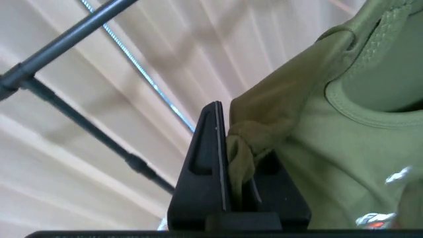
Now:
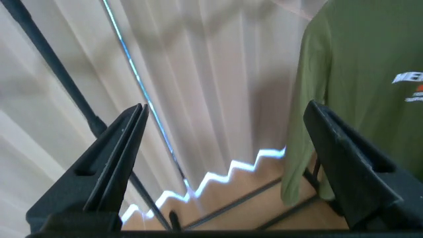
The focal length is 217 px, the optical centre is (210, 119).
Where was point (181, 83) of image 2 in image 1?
[207, 91]
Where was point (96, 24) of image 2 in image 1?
[116, 63]
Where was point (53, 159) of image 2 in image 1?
[114, 178]
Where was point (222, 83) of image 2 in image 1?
[249, 80]
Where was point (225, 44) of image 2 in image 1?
[242, 42]
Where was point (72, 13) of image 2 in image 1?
[94, 60]
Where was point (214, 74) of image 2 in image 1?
[238, 73]
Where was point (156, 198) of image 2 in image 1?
hidden
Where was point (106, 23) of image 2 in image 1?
[124, 59]
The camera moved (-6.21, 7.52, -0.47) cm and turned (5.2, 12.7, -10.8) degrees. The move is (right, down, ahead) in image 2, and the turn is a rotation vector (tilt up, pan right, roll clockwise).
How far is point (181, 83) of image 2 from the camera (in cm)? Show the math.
Same point in image 1: (207, 91)
Lens distortion: small
Corrected for the turn = (207, 91) rotated by (-5.2, -12.7, 10.8) degrees = (162, 106)
Disparity in y = 106 - 83 = 23 px
Pixels from centre = 106 - 119 = -13 px
Depth = (focal length · move down - pixels from centre · move ahead) / disparity = (217 · 7.52 - (-13) · (-0.47)) / 23 = (1631.84 - 6.11) / 23 = 1625.73 / 23 = 70.7 cm
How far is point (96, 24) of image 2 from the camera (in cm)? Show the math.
Same point in image 1: (116, 63)
Lens distortion: small
Corrected for the turn = (116, 63) rotated by (-5.2, -12.7, 10.8) degrees = (68, 55)
Disparity in y = 55 - 24 = 31 px
Pixels from centre = 55 - 119 = -64 px
Depth = (focal length · move down - pixels from centre · move ahead) / disparity = (217 · 7.52 - (-64) · (-0.47)) / 31 = (1631.84 - 30.08) / 31 = 1601.76 / 31 = 51.7 cm
